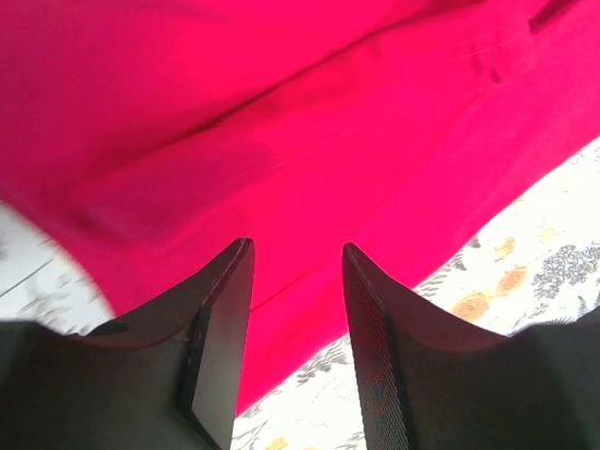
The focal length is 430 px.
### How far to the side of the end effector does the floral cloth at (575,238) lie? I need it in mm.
right by 213 mm

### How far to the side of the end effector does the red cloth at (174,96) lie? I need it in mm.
left by 44 mm

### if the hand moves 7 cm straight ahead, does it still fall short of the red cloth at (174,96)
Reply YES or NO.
NO

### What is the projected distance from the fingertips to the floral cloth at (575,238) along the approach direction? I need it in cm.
about 10 cm

